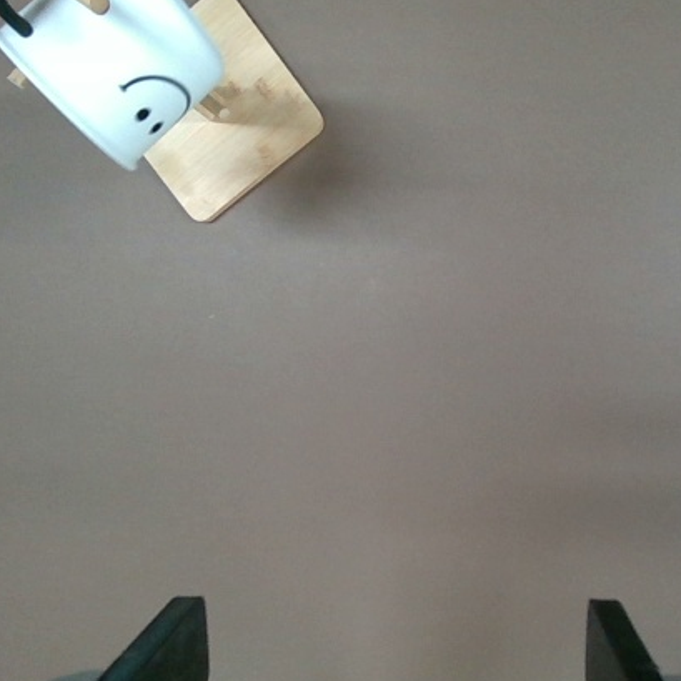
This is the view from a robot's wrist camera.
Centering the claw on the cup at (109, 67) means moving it sixteen centimetres left and twenty-two centimetres up.
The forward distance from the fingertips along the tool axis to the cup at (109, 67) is nineteen centimetres.
